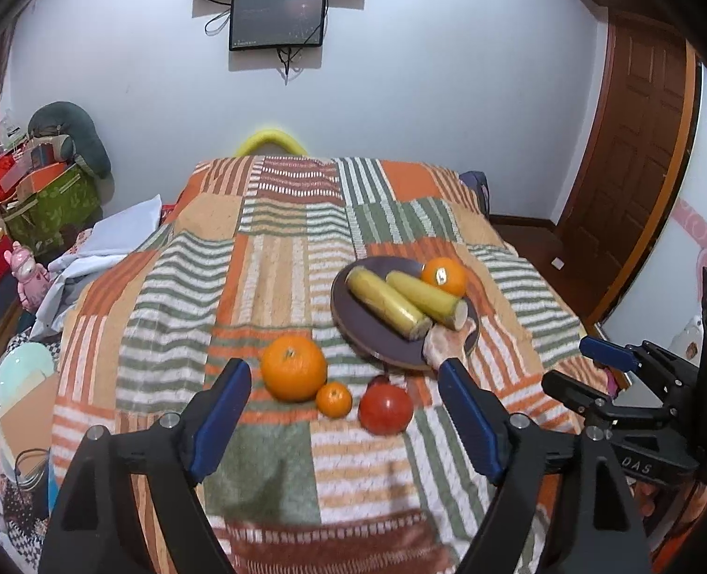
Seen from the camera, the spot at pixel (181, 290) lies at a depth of 31.8 cm.
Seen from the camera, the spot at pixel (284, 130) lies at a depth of 118.7 cm.
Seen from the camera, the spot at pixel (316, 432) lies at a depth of 23.7 cm.
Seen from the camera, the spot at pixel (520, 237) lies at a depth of 177.8 cm.
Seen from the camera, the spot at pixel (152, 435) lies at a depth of 6.1 cm.
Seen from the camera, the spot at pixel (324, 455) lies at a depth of 22.1 cm.
